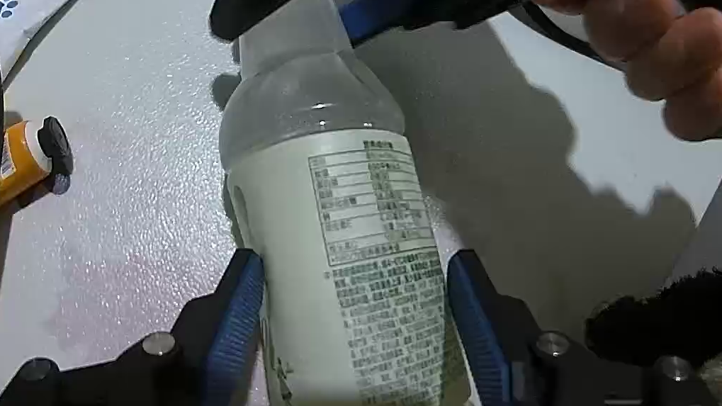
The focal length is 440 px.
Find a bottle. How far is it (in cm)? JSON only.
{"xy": [364, 365], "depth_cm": 9.9}
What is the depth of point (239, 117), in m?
0.13
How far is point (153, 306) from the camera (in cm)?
14.5
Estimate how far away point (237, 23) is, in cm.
14.1
